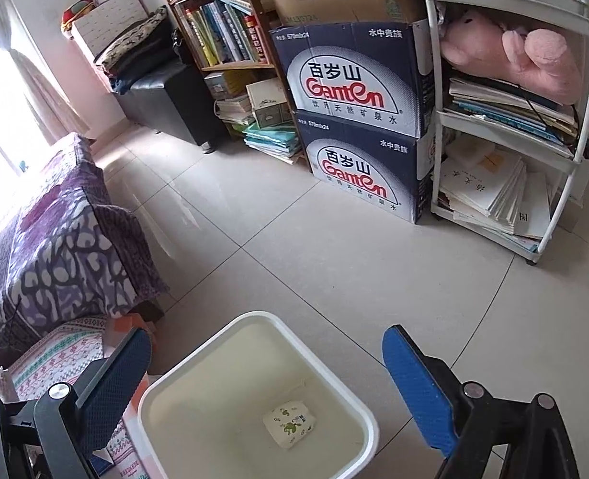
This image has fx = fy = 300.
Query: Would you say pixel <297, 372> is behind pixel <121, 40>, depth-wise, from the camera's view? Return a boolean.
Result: False
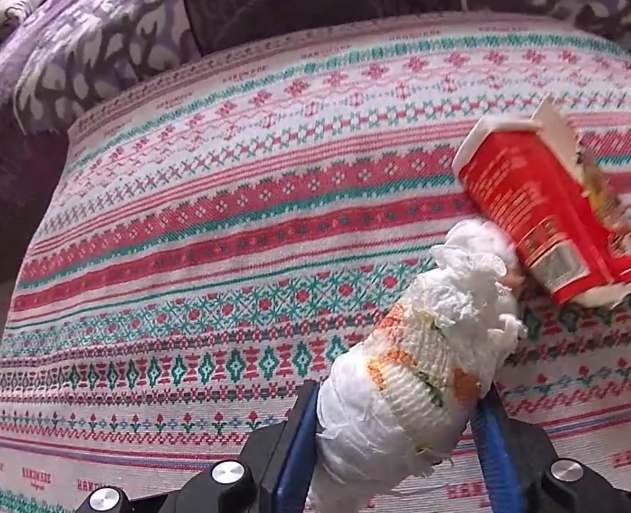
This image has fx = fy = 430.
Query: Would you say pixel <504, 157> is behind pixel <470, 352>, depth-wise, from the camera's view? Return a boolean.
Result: True
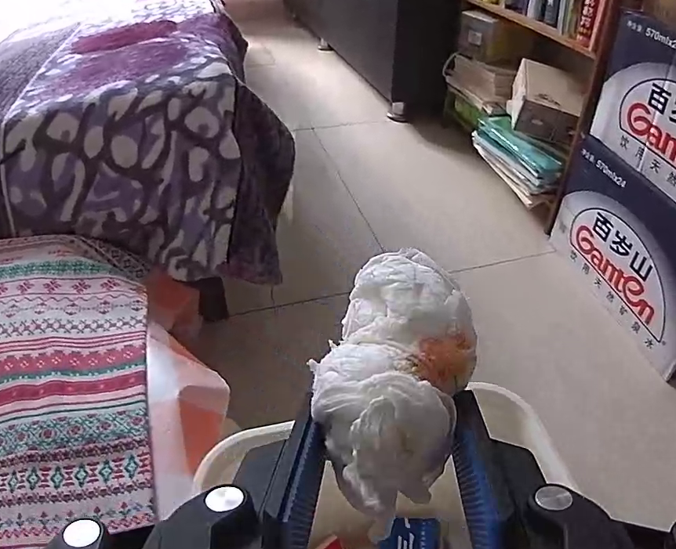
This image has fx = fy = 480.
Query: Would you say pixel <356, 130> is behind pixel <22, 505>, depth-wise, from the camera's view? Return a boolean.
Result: True
